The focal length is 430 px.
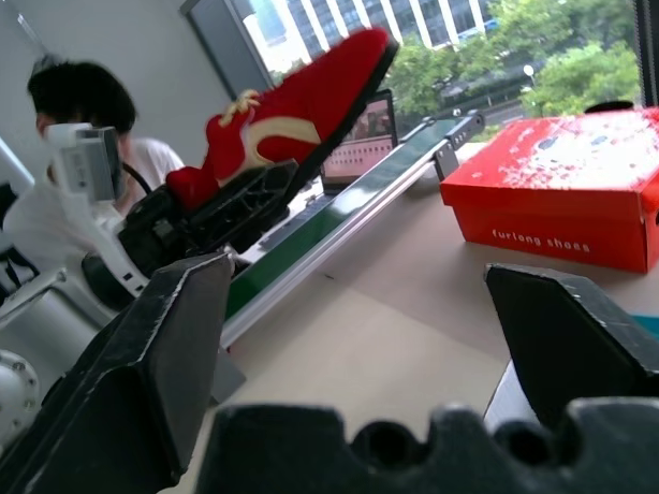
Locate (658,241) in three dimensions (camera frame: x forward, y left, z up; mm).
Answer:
(277, -219, 4)

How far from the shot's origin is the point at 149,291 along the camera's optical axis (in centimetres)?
7.3

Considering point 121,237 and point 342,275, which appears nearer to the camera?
point 121,237

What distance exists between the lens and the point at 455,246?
16.12 inches

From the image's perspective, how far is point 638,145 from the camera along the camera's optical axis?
0.29m

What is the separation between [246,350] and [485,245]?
0.26m

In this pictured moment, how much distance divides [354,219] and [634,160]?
242mm

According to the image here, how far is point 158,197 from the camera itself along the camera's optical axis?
23.3cm

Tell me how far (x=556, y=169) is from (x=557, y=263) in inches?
2.92

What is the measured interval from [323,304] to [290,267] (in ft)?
0.17

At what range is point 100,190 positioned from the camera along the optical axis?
22.7 cm

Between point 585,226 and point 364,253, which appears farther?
point 364,253

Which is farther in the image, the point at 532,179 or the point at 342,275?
the point at 342,275

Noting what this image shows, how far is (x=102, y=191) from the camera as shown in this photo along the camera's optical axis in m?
0.23

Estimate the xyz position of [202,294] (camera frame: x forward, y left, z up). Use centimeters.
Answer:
(8.2, 2.5, -0.9)

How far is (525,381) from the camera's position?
0.09 metres

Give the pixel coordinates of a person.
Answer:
(76, 115)

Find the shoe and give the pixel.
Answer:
(296,106)

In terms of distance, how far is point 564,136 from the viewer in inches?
13.77
